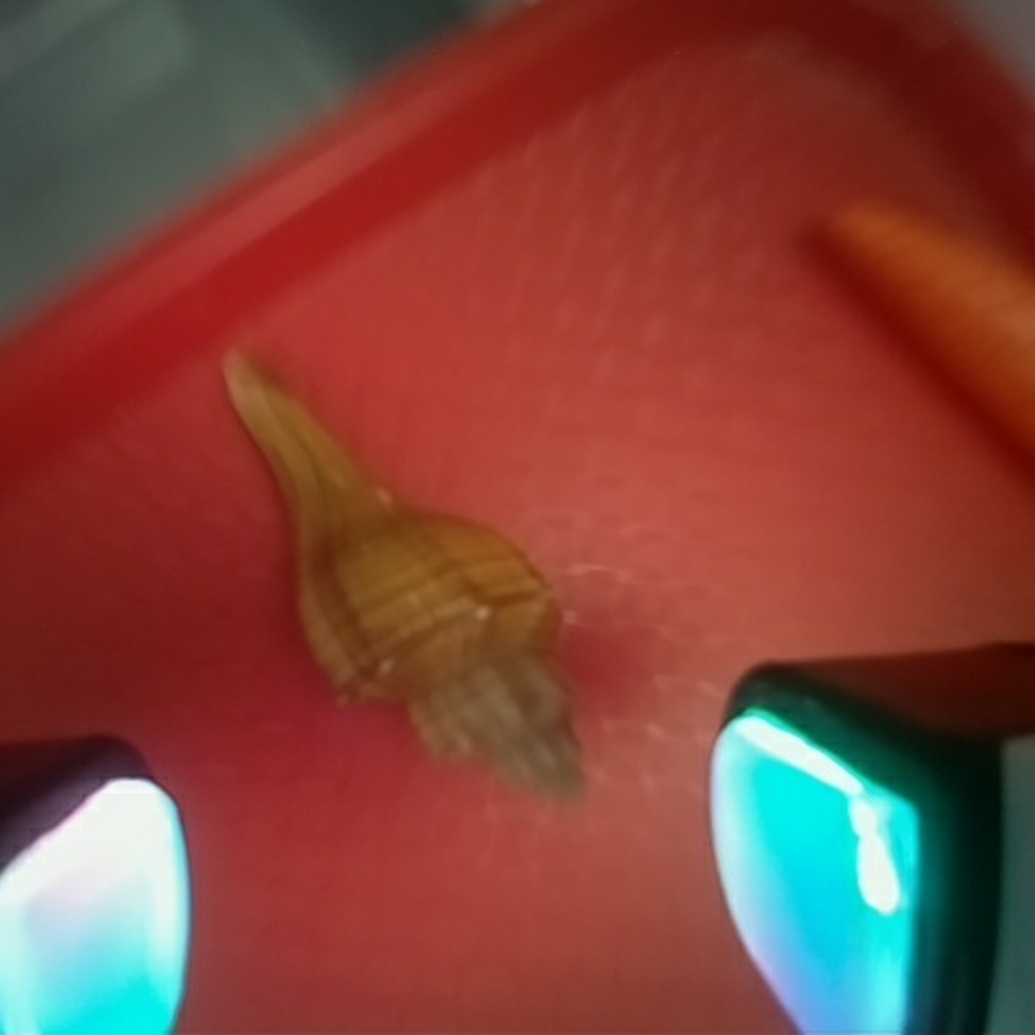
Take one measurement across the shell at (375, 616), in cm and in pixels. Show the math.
Actual size ≈ 2.7 cm
Opposite edges: (330, 681), (445, 516)
Size in the image = √((445 - 330)² + (681 - 516)²) = 201 px
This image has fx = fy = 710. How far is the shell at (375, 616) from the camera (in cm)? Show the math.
Distance from the camera = focal length · actual size / size in the image = 710 · 2.7 / 201 = 9.5 cm
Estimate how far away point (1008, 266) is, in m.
0.12
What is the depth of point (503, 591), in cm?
9.0
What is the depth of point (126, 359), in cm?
11.4
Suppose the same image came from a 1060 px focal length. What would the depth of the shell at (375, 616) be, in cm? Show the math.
Distance from the camera = focal length · actual size / size in the image = 1060 · 2.7 / 201 = 14.2 cm
